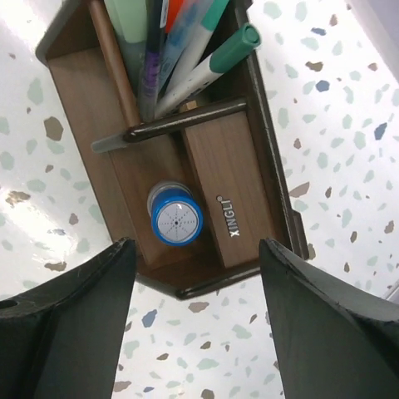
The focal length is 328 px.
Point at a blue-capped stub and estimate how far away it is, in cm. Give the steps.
Location: (174, 222)
Endpoints: (152, 218), (198, 208)
Apparent size = √((198 − 152)² + (218 − 208)²) = 47 px
Real size ≈ 2.6 cm
Depth = focal length × real size / apparent size = 328 × 2.6 / 47 = 18.1 cm
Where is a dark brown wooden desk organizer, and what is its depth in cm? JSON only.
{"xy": [234, 166], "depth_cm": 20.0}
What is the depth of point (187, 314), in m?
0.353
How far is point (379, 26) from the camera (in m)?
0.350
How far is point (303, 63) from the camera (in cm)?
33.3
